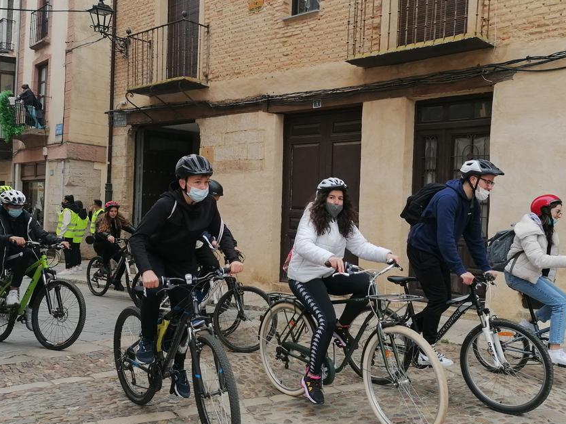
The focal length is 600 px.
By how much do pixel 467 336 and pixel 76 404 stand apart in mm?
3003

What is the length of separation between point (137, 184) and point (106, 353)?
8459 millimetres

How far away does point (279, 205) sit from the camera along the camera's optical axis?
1099cm

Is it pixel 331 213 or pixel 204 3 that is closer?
pixel 331 213

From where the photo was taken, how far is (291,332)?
4.79 meters

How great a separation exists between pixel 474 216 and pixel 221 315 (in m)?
2.90

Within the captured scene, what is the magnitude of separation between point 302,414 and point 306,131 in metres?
7.05

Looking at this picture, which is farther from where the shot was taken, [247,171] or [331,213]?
[247,171]

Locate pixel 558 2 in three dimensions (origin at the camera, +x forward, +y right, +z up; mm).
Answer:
(7637, 3525, 2680)

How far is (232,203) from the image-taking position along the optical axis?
11.5 meters

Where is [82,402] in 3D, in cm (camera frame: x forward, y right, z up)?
(457, -151, -144)

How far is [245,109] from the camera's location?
11.3 meters

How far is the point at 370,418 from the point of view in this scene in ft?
14.1

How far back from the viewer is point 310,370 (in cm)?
436

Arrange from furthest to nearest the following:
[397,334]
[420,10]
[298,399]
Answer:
[420,10] → [298,399] → [397,334]

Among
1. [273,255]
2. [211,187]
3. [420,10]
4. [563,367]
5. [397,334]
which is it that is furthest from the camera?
[273,255]

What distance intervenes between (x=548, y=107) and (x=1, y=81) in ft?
61.5

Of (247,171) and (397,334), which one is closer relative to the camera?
(397,334)

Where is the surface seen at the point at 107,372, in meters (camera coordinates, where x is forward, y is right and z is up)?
(5.46, -1.58, -1.44)

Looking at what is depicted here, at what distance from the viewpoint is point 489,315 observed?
4486 millimetres

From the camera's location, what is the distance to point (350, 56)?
31.5 feet

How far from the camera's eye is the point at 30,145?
19.7m

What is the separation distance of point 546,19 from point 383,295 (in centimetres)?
545
